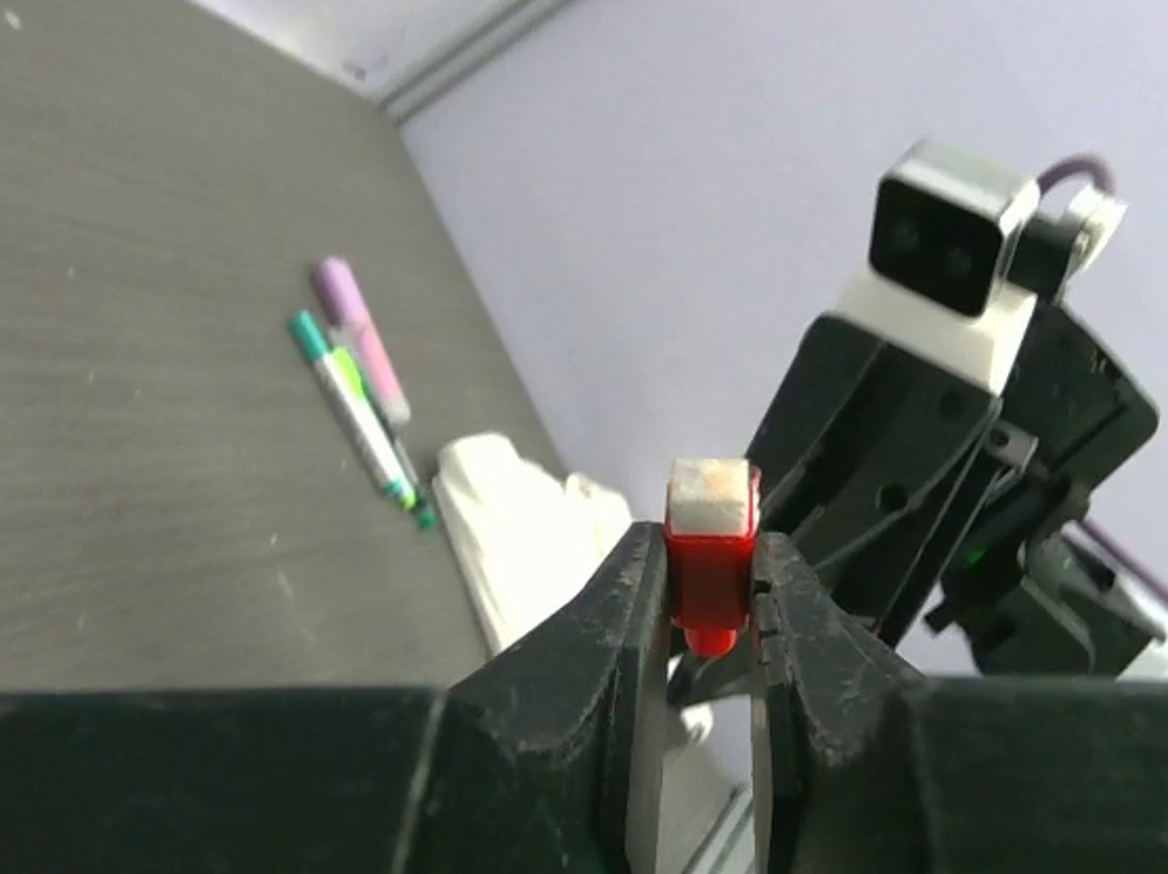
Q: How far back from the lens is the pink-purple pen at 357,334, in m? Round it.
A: The pink-purple pen at 357,334 sits about 0.58 m away.
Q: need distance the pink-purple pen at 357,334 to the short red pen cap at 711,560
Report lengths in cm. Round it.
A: I get 52 cm.
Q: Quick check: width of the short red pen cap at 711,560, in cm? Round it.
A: Probably around 1 cm.
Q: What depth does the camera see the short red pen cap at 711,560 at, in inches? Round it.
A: Its depth is about 5 in.
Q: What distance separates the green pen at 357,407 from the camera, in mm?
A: 546 mm.
